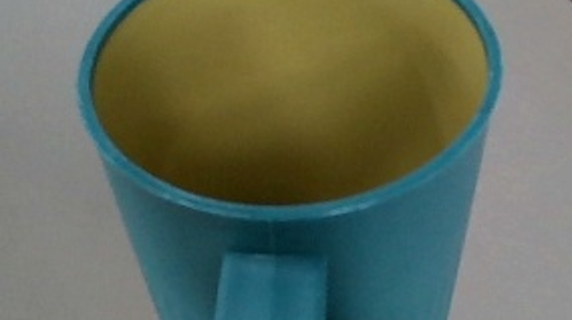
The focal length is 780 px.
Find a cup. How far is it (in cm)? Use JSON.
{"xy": [289, 97], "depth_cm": 19.0}
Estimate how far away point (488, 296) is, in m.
0.379
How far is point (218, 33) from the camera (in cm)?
17.8
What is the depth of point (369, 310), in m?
0.141
